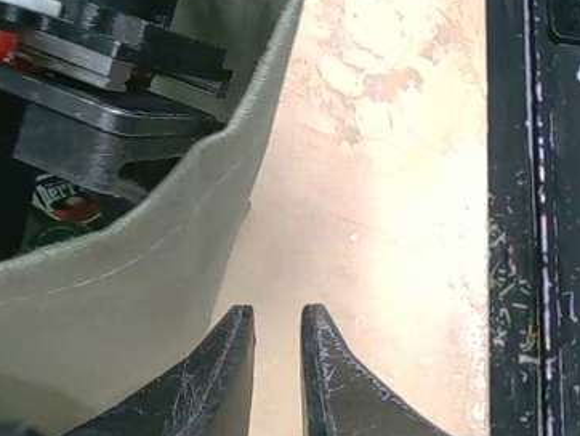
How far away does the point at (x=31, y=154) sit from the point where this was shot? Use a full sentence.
The point at (x=31, y=154) sits 134 millimeters from the camera.
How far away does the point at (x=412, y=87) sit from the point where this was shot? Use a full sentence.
The point at (x=412, y=87) sits 485 millimeters from the camera.
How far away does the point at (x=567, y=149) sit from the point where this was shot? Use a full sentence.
The point at (x=567, y=149) sits 468 millimeters from the camera.
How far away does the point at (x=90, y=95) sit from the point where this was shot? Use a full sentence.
The point at (x=90, y=95) sits 132 millimeters from the camera.
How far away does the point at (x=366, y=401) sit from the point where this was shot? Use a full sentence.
The point at (x=366, y=401) sits 88 millimeters from the camera.
